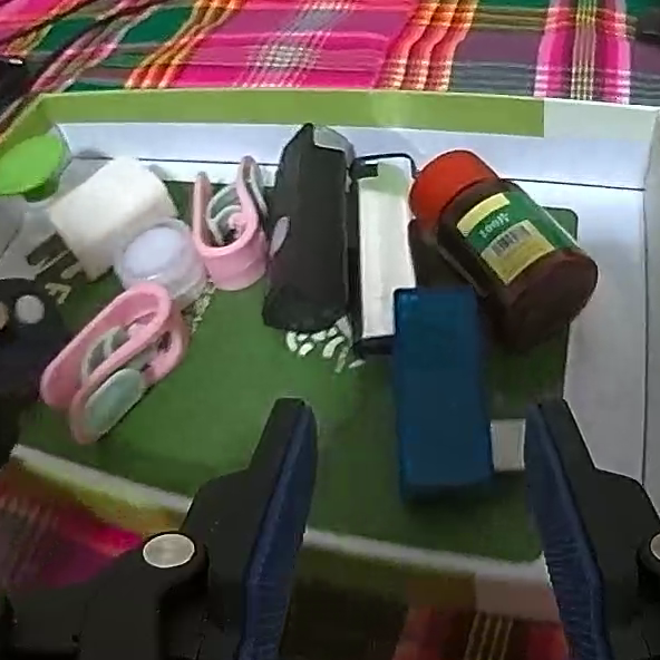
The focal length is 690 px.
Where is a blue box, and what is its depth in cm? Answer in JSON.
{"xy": [443, 390], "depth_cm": 15.7}
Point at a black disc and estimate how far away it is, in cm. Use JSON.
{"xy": [2, 323], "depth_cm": 18.2}
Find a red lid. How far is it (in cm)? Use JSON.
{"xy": [447, 184], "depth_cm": 19.2}
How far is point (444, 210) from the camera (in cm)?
18.8
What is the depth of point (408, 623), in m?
0.139
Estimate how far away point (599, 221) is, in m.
0.215
